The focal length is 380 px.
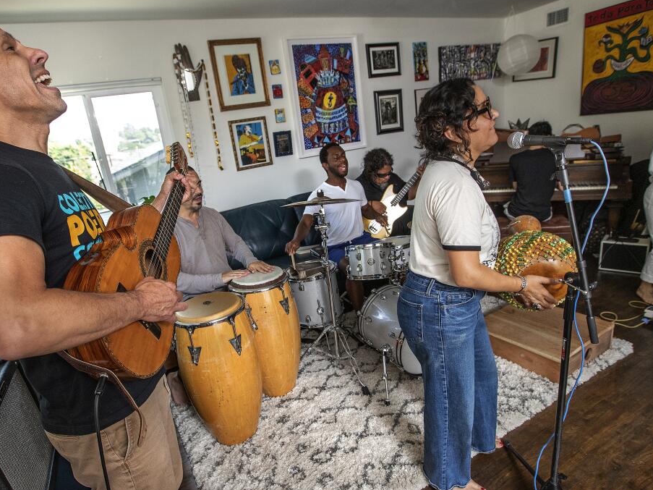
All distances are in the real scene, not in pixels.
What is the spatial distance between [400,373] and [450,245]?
1.52 m

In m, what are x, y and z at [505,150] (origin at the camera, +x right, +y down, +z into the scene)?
(2.15, -1.15, 4.79)

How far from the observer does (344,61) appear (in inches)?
171

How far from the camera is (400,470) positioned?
5.68ft

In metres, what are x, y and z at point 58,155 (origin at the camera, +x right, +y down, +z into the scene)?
(-2.31, -0.76, 3.14)

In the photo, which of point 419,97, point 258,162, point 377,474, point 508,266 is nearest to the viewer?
point 508,266

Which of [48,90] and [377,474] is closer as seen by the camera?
[48,90]

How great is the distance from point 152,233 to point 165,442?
0.67 metres

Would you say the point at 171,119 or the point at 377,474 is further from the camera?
the point at 171,119

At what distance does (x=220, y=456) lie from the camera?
1926 mm

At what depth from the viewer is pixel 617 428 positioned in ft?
6.15

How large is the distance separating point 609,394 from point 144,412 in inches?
90.9

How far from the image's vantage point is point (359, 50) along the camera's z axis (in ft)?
14.4

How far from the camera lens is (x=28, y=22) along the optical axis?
2882mm

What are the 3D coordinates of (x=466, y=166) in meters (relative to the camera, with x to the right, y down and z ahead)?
(0.45, -0.26, 1.27)

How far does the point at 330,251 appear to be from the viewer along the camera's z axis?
10.4ft

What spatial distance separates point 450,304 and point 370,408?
111 cm

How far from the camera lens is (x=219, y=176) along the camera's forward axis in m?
3.80

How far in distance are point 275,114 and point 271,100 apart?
148 mm

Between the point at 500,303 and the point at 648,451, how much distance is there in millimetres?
1492

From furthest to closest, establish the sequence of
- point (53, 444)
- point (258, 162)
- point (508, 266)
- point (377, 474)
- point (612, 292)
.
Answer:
1. point (258, 162)
2. point (612, 292)
3. point (377, 474)
4. point (508, 266)
5. point (53, 444)

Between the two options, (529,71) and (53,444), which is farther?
(529,71)

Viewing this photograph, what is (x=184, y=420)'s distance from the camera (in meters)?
2.23
